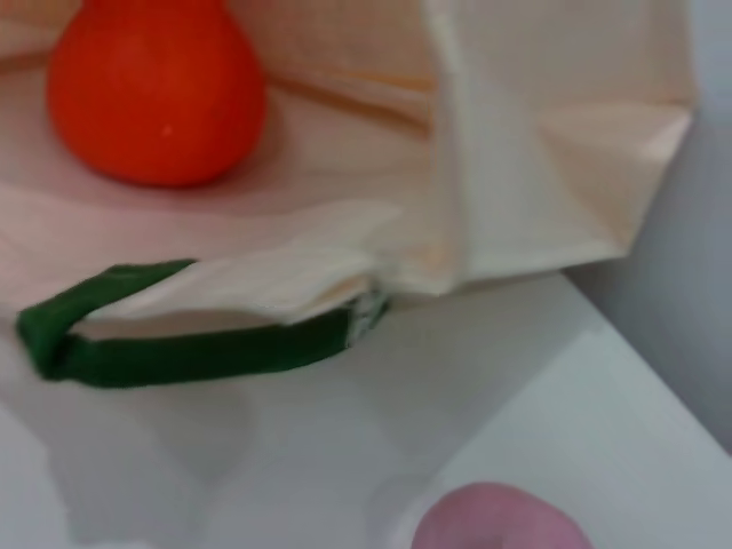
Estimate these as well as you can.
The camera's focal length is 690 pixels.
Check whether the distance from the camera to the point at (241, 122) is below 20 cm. No
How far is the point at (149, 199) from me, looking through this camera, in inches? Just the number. 11.0
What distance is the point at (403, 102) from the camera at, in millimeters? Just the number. 350
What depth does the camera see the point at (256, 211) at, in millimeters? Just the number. 292
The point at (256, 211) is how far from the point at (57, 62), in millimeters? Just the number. 92
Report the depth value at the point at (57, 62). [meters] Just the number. 0.264
